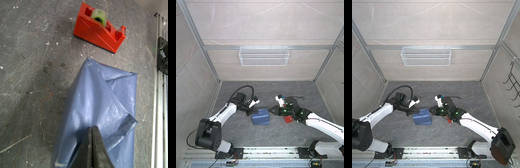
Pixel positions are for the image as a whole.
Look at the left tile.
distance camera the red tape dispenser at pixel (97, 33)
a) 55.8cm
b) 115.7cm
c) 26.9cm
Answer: c
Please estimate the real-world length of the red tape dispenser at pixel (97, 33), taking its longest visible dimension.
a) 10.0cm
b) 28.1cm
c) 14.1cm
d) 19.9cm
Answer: c
